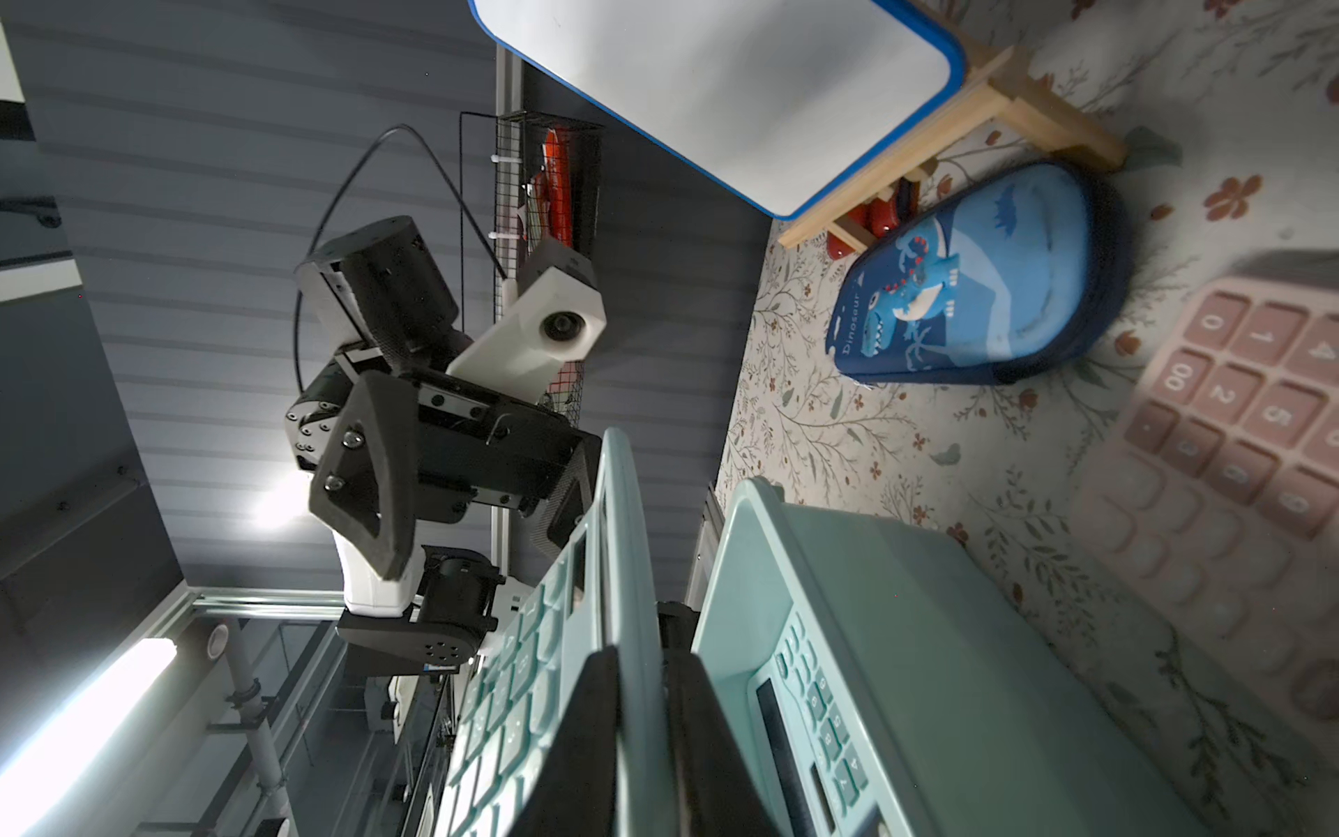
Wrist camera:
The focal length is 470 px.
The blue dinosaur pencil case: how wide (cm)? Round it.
~11 cm

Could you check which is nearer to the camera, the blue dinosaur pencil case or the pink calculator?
the pink calculator

